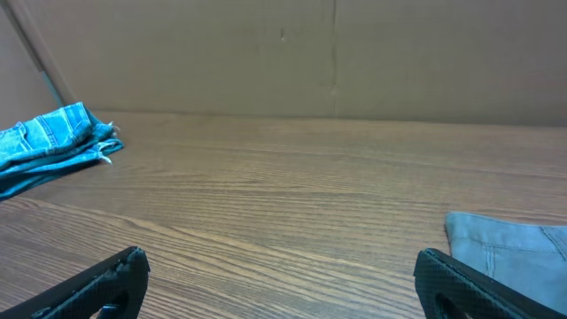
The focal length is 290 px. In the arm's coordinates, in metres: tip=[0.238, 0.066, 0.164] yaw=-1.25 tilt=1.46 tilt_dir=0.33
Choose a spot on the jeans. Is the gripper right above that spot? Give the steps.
Jeans: pixel (516, 252)
Where the gripper would land: below the picture
Error right in the picture ~ 0.217 m
Error up in the picture ~ 0.132 m
Picture right, in the arm's axes = (cos(yaw), sin(yaw)) = (cos(-1.25), sin(-1.25)) = (0.315, -0.949)
Picture up, in the arm's axes = (-sin(yaw), cos(yaw)) = (0.949, 0.315)
Move = error right * picture right + error up * picture up = 0.217 * (0.315, -0.949) + 0.132 * (0.949, 0.315) = (0.194, -0.164) m
Target = tip + move = (0.238, 0.066) + (0.194, -0.164) = (0.432, -0.098) m
Distance to move = sqrt(0.194**2 + (-0.164)**2) = 0.254 m
Lined up (within 0.02 m)? 0.254 >= 0.02, so no
